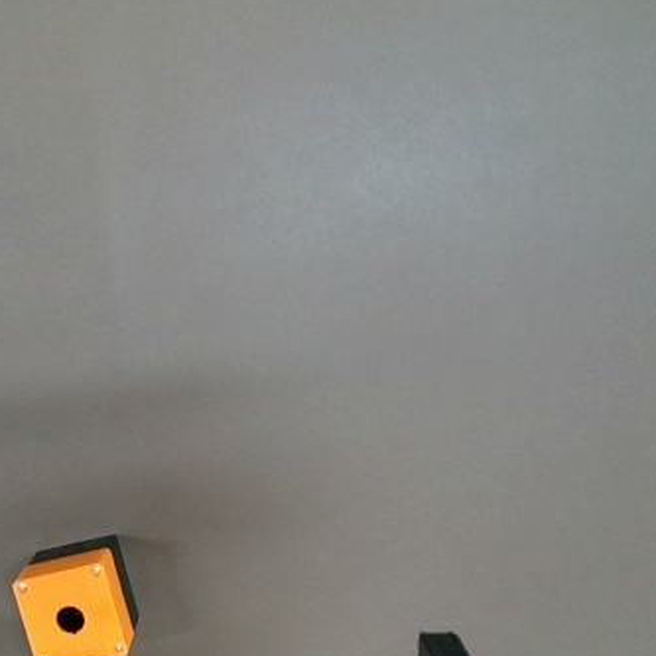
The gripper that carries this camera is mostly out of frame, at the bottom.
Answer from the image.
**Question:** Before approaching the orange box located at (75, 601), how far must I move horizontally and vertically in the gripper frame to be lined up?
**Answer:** 11.4 centimeters to the left, 16.4 centimeters down

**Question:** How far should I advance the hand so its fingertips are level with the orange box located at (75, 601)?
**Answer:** 39.9 centimeters

